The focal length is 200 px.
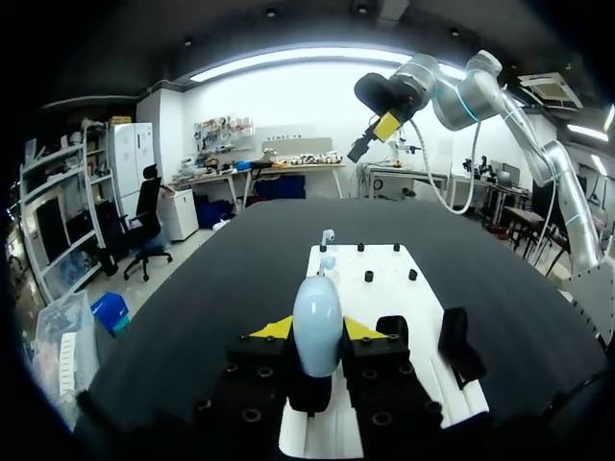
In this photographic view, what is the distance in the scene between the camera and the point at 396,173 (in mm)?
2072

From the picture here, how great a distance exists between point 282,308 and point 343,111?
3079mm

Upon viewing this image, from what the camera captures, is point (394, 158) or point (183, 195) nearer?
point (183, 195)

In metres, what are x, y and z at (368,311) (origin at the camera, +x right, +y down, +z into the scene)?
(0.049, 0.073, 0.200)

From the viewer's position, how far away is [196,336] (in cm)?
17.4

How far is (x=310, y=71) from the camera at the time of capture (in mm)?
2303

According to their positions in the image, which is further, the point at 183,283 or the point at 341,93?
the point at 341,93

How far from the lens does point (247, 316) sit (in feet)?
0.685

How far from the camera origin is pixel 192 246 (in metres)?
2.108

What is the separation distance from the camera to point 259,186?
8.737 feet

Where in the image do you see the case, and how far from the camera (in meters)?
(317, 322), 0.079 meters

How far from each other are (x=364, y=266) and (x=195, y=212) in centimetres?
290.2

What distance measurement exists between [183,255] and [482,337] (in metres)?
2.476

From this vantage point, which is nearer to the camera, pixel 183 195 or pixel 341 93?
pixel 183 195

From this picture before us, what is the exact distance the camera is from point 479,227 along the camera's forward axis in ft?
1.447

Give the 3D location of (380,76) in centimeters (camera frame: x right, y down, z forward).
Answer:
(10.0, -28.5, 25.1)

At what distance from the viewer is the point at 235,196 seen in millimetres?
2848

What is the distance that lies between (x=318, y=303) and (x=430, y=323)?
157 mm
